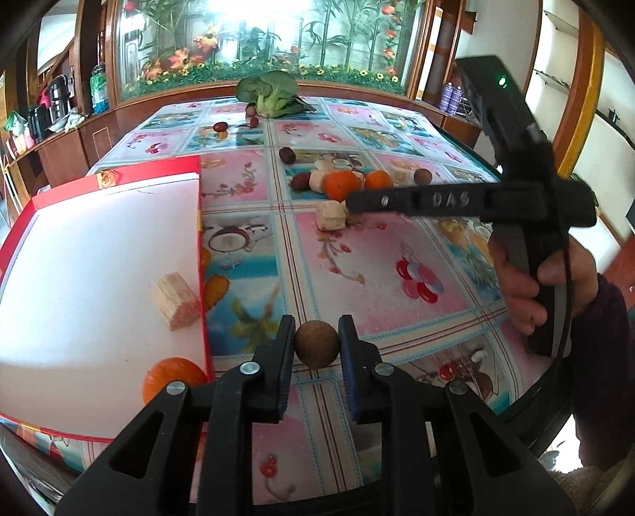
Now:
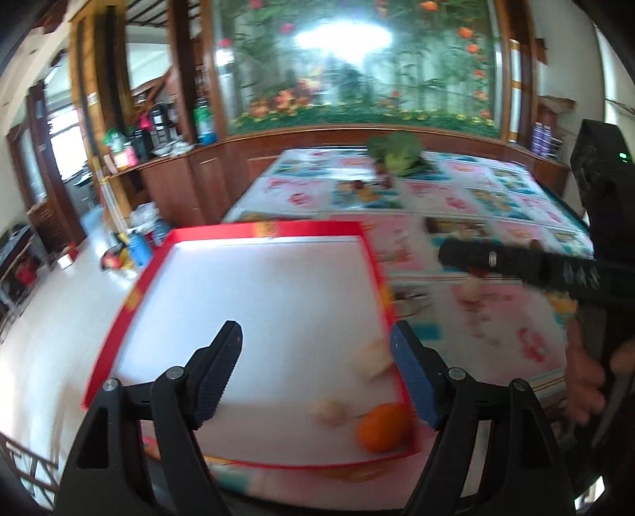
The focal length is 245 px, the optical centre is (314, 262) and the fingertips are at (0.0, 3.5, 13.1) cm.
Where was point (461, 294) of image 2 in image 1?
[312, 223]
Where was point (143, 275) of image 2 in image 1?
[3, 247]
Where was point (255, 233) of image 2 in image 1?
[98, 184]
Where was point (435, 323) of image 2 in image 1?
[273, 256]
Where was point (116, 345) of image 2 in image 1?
out of view
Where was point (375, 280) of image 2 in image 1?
[199, 213]
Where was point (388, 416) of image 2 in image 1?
[165, 370]
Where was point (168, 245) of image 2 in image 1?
[28, 213]
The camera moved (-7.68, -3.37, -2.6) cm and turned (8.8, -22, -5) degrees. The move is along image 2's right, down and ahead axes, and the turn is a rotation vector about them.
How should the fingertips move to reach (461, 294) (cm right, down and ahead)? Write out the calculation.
Same point in image 1: (312, 223)
Lens distortion: too large to triangulate
Depth by eye ≈ 22.9 cm
Right of the camera ≈ 15.8 cm
Down from the camera ≈ 3.5 cm
From the fingertips = (right, down, depth) - fingertips = (15.8, 3.5, 22.9) - (0.0, 3.5, 13.1) = (15.8, 0.0, 9.8) cm
Between the fingers? no
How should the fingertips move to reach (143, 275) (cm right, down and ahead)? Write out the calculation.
Same point in image 1: (3, 247)
Lens distortion: too large to triangulate
Depth by eye ≈ 23.0 cm
Right of the camera ≈ -19.6 cm
Down from the camera ≈ 1.5 cm
From the fingertips = (right, down, depth) - fingertips = (-19.6, 1.5, 23.0) - (0.0, 3.5, 13.1) = (-19.6, -2.0, 9.9) cm
Between the fingers? no
